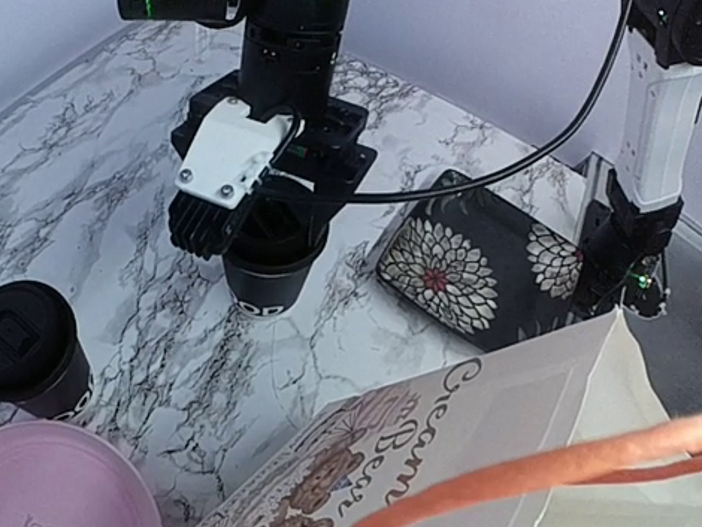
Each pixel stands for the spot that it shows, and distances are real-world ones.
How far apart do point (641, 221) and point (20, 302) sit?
54.9cm

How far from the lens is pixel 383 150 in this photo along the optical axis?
608mm

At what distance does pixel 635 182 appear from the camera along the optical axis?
1.410ft

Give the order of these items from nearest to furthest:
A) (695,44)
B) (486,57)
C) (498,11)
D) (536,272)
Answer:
(695,44)
(536,272)
(498,11)
(486,57)

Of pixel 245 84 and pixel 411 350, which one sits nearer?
pixel 245 84

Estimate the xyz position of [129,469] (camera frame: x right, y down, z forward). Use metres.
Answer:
(-0.164, 0.153, 0.328)

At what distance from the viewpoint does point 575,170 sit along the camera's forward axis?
28.85 inches

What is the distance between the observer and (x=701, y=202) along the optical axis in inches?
25.37

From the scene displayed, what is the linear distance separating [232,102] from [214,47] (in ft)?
1.53

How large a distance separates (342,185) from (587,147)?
0.57 m

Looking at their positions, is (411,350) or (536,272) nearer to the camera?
(411,350)

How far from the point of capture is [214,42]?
0.68m

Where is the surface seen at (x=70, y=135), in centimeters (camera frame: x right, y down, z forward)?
(-33.7, -16.1, 53.5)

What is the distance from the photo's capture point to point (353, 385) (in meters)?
0.43

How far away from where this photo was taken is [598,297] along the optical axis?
0.53 metres

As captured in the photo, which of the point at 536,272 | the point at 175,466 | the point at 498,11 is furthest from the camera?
the point at 498,11

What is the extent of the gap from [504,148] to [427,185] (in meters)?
0.15

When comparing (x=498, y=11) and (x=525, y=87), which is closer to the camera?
(x=498, y=11)

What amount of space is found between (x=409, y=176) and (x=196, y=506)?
0.42 metres

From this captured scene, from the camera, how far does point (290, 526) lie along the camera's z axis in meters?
0.17

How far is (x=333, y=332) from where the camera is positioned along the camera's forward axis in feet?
1.50

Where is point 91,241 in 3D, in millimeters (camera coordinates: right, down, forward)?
(-259, -25, 460)

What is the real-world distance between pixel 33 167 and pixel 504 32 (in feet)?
2.11
